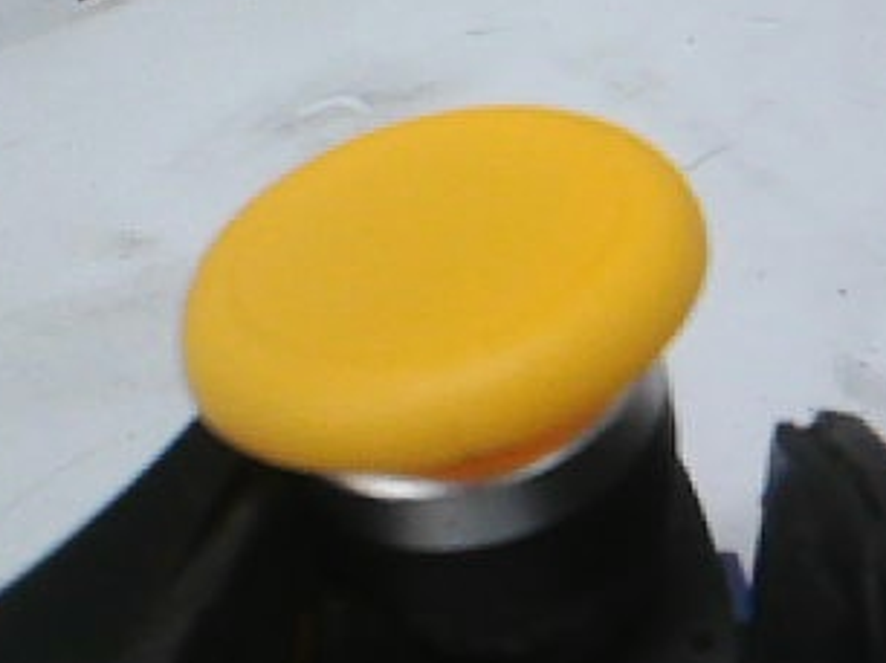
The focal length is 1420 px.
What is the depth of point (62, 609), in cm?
8.3
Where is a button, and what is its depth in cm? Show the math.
Location: (447, 293)
Opposite edges: (192, 293), (696, 293)
Size in pixels = 696 − 192 = 504 px
Physical size ≈ 3.7 cm
Depth = focal length × physical size / size in pixels = 1420 × 3.7 / 504 = 10.4 cm
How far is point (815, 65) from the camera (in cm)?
24.4
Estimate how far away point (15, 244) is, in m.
0.221
